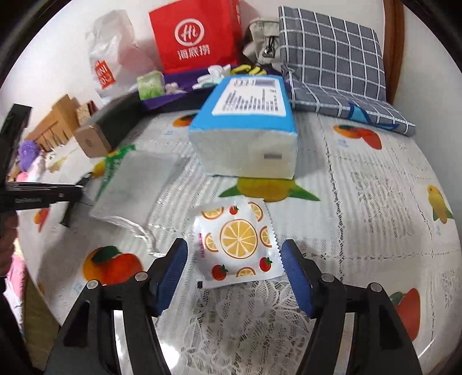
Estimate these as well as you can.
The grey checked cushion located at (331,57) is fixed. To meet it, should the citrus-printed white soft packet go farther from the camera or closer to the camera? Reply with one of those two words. Farther
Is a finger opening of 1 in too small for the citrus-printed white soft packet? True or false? True
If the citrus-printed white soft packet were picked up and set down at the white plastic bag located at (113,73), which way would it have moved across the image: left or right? Left
